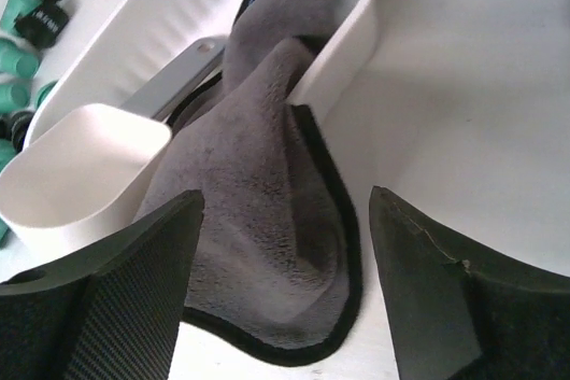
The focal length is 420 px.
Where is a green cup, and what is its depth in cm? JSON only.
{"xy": [1, 56], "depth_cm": 38.7}
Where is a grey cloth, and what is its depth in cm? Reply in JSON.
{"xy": [269, 281], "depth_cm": 19.7}
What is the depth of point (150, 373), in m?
0.098
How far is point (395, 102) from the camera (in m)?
0.265
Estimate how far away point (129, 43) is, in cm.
30.6
